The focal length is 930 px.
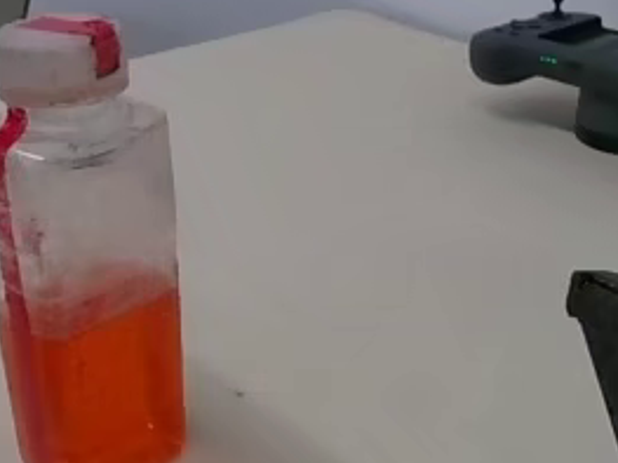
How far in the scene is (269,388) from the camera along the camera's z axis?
373 millimetres

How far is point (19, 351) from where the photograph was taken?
292 mm

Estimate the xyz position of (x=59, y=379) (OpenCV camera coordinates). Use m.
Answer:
(-0.080, 0.048, 0.292)

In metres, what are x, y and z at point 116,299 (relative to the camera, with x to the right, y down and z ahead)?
(-0.062, 0.022, 0.293)

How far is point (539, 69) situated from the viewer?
61.4 centimetres

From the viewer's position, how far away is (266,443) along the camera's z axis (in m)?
0.34

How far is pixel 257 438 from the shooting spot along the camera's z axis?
13.62 inches

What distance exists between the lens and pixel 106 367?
0.982ft

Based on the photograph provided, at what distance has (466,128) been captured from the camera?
0.64 m

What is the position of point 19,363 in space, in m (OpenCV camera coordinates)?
(-0.095, 0.044, 0.295)

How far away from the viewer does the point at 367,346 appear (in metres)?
0.40

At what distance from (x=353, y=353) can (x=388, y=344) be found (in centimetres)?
1.7

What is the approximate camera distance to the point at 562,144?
610 mm
